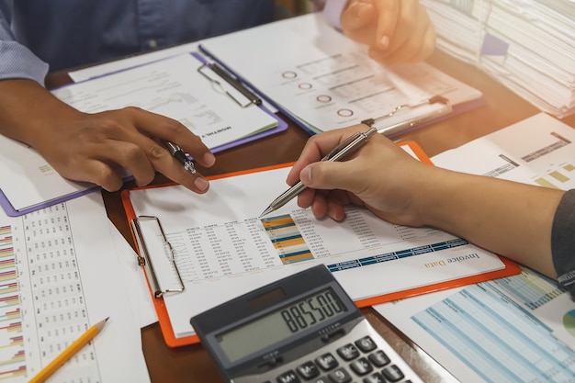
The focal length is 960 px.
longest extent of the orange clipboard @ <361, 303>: 280 mm.
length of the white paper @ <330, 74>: 283 mm.
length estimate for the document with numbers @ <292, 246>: 304 mm.
